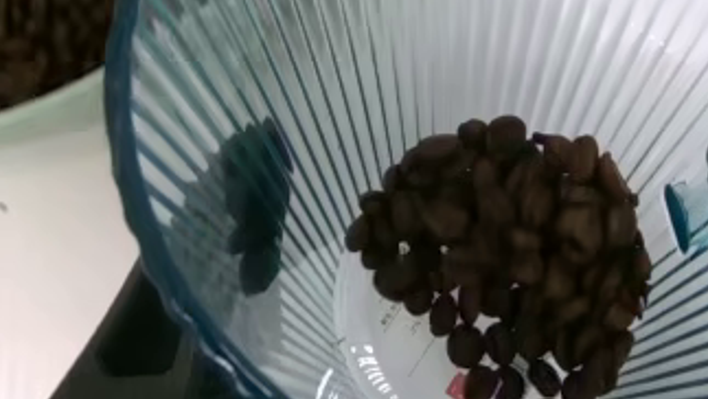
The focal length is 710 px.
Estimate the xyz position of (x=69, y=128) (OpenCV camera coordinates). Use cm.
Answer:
(-8.3, -2.1, 22.0)

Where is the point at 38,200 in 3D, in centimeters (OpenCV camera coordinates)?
(-9.3, 0.0, 22.3)

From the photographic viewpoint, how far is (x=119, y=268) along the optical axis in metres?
0.22

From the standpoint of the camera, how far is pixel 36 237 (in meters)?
0.22

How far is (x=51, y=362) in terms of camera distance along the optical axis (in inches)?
8.22

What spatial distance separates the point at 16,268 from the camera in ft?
0.71

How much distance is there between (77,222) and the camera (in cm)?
22.0

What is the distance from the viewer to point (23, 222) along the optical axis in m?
0.22

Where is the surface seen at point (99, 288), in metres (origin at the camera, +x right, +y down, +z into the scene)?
(-0.072, 0.025, 0.214)

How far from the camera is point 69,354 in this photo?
0.685ft

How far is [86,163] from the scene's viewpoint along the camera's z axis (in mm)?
226

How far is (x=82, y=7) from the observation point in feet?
0.71
